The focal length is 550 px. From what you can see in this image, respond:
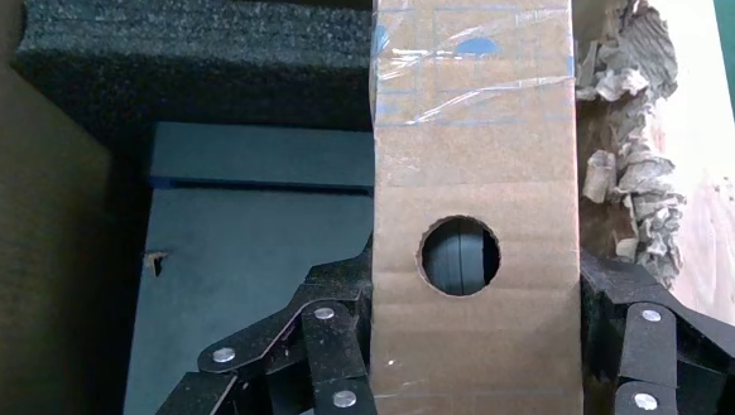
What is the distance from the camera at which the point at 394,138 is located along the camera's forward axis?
0.14 m

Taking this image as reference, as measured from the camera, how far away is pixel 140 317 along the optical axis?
0.40m

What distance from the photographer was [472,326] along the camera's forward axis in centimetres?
13.0

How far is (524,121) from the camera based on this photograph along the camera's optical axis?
0.13 metres

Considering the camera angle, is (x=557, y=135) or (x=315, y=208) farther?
(x=315, y=208)

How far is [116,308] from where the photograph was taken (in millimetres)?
474

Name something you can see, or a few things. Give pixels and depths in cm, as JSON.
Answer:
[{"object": "small taped box", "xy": [472, 153], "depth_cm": 13.5}, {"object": "black foam", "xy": [202, 46], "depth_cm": 33.5}]

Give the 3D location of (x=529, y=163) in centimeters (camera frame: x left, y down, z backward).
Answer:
(-4.0, -1.1, -13.3)

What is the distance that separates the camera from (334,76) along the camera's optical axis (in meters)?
0.34

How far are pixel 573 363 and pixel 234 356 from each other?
77 millimetres

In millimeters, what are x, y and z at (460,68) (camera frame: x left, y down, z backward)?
(-24, -35, -138)

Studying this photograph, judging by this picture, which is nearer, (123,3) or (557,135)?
(557,135)

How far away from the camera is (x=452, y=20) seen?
0.14 metres

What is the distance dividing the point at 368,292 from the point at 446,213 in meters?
0.03

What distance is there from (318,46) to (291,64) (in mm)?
20

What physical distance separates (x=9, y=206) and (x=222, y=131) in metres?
0.13

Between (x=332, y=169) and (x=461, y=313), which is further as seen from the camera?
(x=332, y=169)

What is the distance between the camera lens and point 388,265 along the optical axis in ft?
0.44
